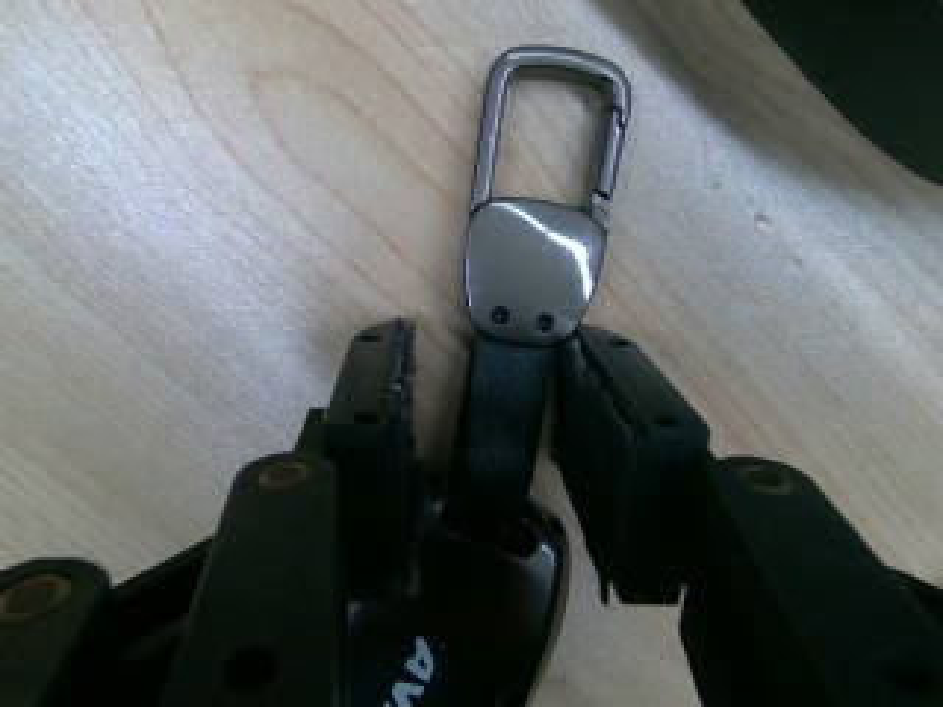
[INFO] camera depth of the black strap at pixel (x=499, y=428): 8.8 cm
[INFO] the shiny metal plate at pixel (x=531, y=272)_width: 1.8 cm
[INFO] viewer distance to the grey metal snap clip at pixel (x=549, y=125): 9.8 cm
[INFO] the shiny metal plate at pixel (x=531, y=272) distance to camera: 8.5 cm
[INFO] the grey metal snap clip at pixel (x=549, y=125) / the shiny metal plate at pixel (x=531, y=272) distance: 2.8 cm
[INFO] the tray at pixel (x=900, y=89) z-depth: 8.3 cm
